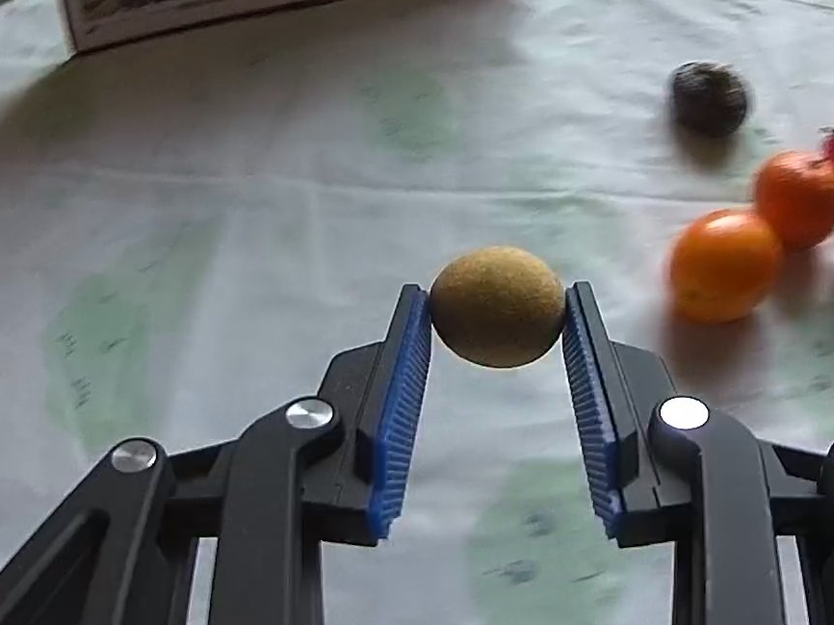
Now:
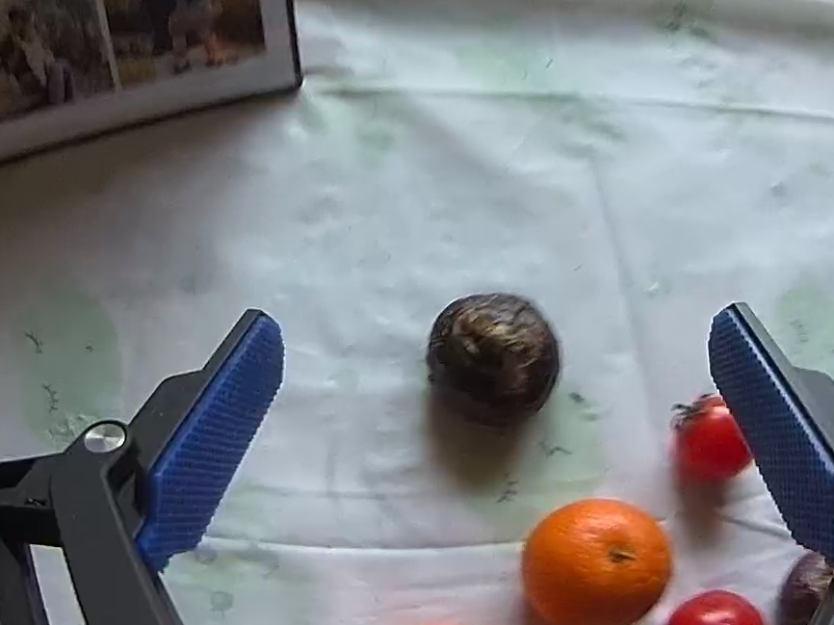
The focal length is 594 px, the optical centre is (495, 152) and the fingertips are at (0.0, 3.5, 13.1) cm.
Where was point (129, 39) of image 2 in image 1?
out of view
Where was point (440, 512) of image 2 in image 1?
[690, 182]
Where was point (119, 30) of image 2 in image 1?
out of view
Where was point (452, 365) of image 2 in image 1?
[690, 90]
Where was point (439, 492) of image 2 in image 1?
[687, 171]
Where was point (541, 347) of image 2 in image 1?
[741, 84]
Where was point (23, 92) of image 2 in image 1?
out of view
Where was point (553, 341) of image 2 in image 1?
[748, 86]
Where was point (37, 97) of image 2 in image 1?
out of view
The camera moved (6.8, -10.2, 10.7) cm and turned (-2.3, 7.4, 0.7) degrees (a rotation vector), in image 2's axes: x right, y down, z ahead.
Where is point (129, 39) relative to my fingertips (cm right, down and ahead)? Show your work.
In image 1: out of view, so can't triangulate
Depth by eye ~ 20.9 cm
Right of the camera ~ -15.2 cm
Down from the camera ~ -4.7 cm
From the fingertips = (right, down, depth) - fingertips = (-15.2, -4.7, 20.9) - (0.0, 3.5, 13.1) = (-15.2, -8.2, 7.8) cm
Would the fingertips close on that exact spot? no
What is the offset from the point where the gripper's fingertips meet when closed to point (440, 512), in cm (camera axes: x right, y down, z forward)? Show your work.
In image 1: (690, 182)
Lens distortion: too large to triangulate
Depth by eye ~ 14.7 cm
Right of the camera ~ -1.6 cm
Down from the camera ~ 10.3 cm
From the fingertips = (right, down, depth) - fingertips = (-1.6, 10.3, 14.7) - (0.0, 3.5, 13.1) = (-1.6, 6.8, 1.6) cm
Would the fingertips close on that exact spot? no
